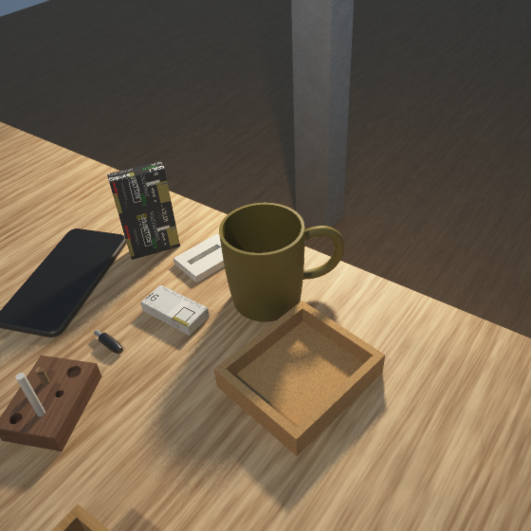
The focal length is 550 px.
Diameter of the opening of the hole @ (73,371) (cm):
1.3 centimeters
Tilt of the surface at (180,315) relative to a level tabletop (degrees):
1°
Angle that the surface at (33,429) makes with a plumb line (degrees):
89°
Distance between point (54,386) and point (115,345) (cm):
6.5 centimeters
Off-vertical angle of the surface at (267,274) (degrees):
1°
